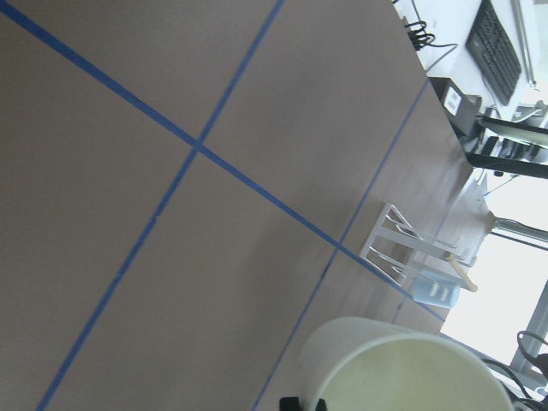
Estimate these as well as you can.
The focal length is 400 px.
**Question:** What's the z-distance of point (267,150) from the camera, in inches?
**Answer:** About 23.1 in from the camera.

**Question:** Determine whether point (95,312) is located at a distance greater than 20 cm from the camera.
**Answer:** Yes

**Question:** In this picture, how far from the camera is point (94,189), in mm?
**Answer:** It's about 430 mm away.

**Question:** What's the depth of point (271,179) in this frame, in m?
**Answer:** 0.607 m.

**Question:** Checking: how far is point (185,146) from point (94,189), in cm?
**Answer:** The distance is about 11.8 cm.

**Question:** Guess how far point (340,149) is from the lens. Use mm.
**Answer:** It's 701 mm away.

